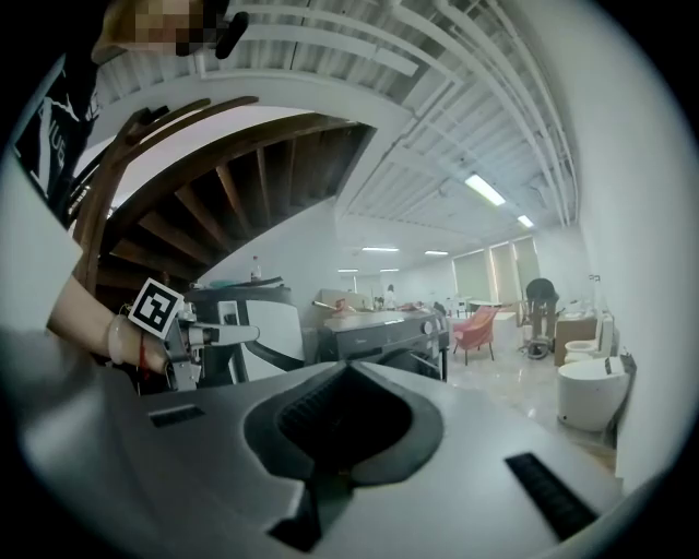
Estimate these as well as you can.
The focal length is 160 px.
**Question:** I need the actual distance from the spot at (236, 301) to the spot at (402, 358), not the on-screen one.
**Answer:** 0.75 m

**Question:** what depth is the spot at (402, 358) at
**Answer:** 0.68 m

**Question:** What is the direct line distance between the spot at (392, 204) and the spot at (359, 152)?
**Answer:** 1.60 m

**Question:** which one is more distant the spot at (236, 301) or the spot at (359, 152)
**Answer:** The spot at (359, 152)

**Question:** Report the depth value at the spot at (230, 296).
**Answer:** 0.58 m

